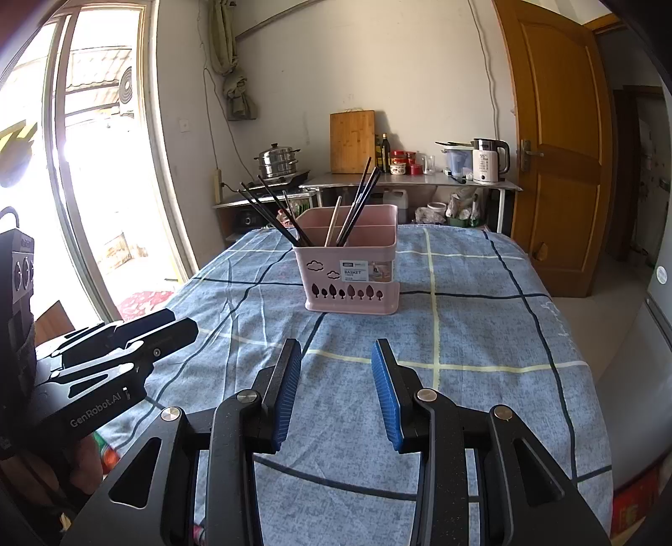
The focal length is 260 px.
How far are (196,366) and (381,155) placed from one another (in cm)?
160.4

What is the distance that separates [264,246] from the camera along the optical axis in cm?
67.1

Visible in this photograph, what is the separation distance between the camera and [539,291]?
34.8 centimetres

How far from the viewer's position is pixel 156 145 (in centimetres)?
109.5

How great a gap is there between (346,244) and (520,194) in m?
1.31

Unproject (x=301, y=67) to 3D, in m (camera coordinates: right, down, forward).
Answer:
(-0.232, -1.507, 1.345)

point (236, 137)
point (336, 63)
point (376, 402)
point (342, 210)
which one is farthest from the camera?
point (236, 137)

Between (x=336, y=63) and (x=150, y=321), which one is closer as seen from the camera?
(x=150, y=321)

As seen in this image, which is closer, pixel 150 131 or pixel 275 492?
pixel 275 492

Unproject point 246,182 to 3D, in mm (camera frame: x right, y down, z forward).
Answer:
(-679, -775, 1823)

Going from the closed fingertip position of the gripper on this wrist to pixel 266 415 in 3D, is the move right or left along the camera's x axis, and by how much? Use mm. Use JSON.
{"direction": "left", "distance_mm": 23}

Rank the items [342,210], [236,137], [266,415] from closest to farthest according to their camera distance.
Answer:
1. [266,415]
2. [342,210]
3. [236,137]

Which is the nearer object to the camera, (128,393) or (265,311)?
(128,393)

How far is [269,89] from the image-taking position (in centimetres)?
147.7

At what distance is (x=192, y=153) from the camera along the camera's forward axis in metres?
1.29

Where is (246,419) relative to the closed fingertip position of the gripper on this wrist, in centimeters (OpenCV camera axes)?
(-2.9, 0.7, -5.9)

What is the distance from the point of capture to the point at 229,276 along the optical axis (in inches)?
21.53

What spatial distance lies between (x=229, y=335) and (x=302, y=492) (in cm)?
26.2

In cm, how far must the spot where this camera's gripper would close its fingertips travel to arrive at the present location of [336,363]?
19.0

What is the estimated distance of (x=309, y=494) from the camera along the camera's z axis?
170 millimetres

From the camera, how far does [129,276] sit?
2.56 m

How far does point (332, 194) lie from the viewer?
5.147 ft

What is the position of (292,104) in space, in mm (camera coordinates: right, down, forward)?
(-299, -1270, 1516)

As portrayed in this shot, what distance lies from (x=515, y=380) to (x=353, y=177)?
148.1cm

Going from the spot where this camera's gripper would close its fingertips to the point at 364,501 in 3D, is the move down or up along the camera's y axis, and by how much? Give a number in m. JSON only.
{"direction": "down", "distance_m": 0.148}

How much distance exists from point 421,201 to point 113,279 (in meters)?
3.82

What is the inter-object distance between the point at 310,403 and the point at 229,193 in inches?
67.94
